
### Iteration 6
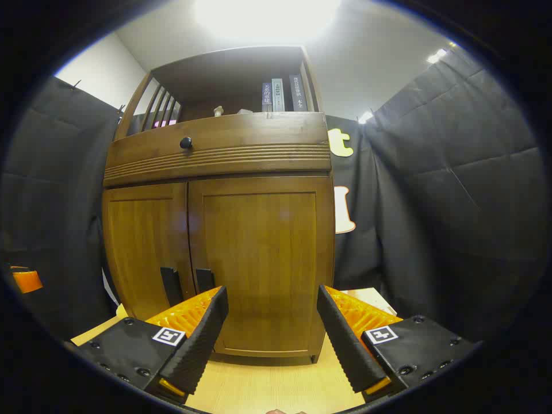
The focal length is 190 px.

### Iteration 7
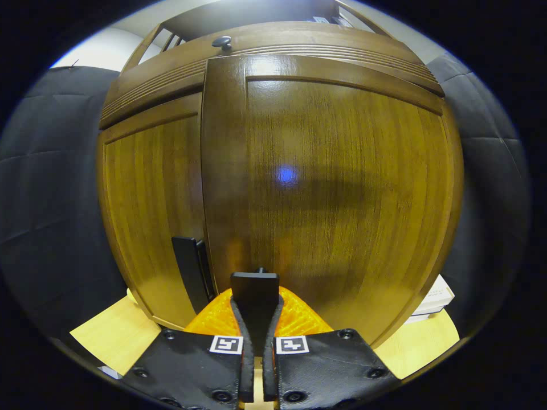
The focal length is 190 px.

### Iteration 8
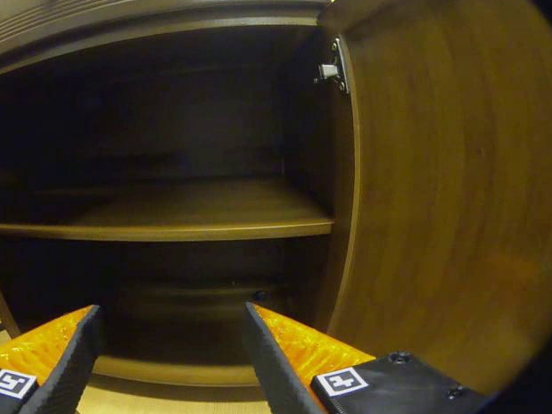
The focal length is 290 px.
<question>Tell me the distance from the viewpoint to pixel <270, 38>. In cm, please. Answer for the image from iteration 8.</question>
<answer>around 28.1 centimetres</answer>
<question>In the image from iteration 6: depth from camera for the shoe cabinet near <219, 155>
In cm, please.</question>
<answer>around 33.9 centimetres</answer>
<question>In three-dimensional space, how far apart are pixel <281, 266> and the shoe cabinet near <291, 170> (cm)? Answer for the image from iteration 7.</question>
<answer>around 8.6 centimetres</answer>
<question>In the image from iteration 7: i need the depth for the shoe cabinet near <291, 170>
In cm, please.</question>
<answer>around 12.3 centimetres</answer>
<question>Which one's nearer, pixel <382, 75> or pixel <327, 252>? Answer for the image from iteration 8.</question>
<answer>pixel <382, 75></answer>
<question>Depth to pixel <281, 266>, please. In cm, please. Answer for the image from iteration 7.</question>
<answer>around 14.2 centimetres</answer>
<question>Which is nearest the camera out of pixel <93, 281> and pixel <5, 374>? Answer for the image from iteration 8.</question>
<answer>pixel <5, 374></answer>
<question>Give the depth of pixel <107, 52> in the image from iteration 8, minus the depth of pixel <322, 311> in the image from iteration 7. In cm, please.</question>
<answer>8.1 centimetres</answer>
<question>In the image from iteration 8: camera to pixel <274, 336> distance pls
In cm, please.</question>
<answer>around 11.9 centimetres</answer>
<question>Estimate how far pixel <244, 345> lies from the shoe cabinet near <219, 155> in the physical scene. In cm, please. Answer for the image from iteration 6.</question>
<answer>around 51.3 centimetres</answer>
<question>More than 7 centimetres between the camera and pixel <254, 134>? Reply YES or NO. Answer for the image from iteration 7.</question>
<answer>YES</answer>
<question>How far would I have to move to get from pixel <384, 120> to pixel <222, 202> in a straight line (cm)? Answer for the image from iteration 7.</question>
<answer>around 13.9 centimetres</answer>
